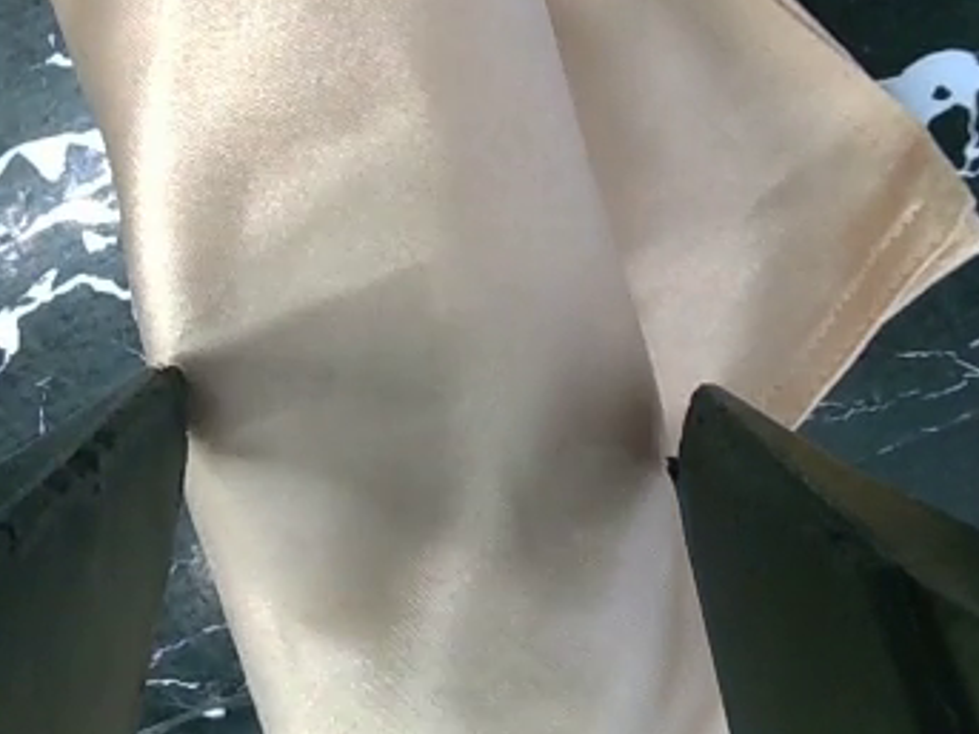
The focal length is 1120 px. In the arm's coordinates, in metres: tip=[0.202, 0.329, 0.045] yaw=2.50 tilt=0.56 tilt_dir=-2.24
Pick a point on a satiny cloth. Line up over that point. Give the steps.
Satiny cloth: at (492, 164)
Going straight down, the gripper lands at: (417, 406)
Error right in the image ≈ 0.010 m
Error up in the image ≈ 0.033 m
Image right, in the arm's axes = (cos(yaw), sin(yaw)) = (cos(2.50), sin(2.50)) = (-0.801, 0.598)
Image up, in the arm's axes = (-sin(yaw), cos(yaw)) = (-0.598, -0.801)
Move = error right * image right + error up * image up = 0.010 * (-0.801, 0.598) + 0.033 * (-0.598, -0.801) = (-0.028, -0.020) m
New position = tip + move = (0.202, 0.329) + (-0.028, -0.020) = (0.174, 0.309) m
Distance to move = sqrt((-0.028)^2 + (-0.020)^2) = 0.034 m
Already lined up (within 0.02 m)? 0.034 >= 0.02, so no
